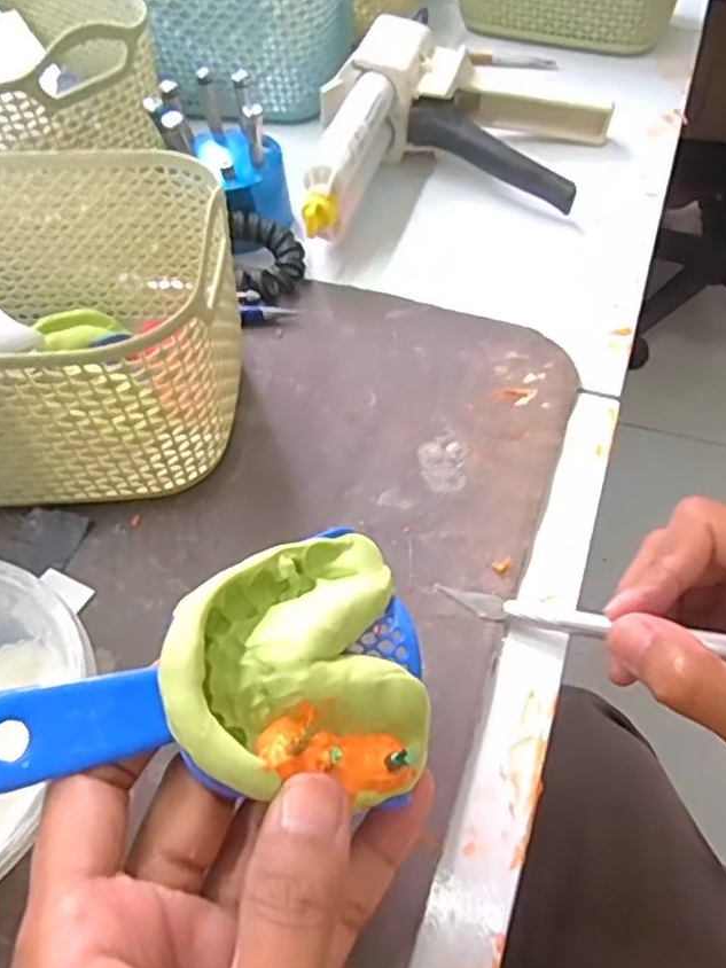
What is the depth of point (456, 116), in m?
0.38
